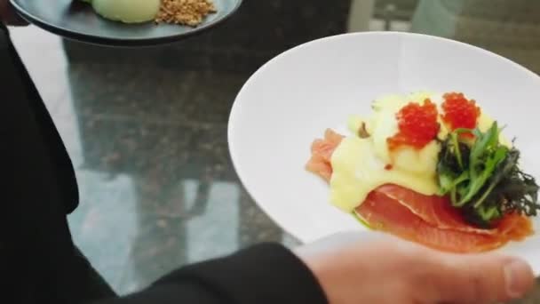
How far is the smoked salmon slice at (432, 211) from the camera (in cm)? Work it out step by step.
Edge pixels: (311, 147), (522, 240)
True size ≈ 25.0 cm
Apparent size = sqrt((522 - 311)^2 + (240 - 147)^2) = 231 px
Focal length ≈ 550 px
Distance = focal length * true size / apparent size = 550 * 25.0 / 231 = 59.5 cm
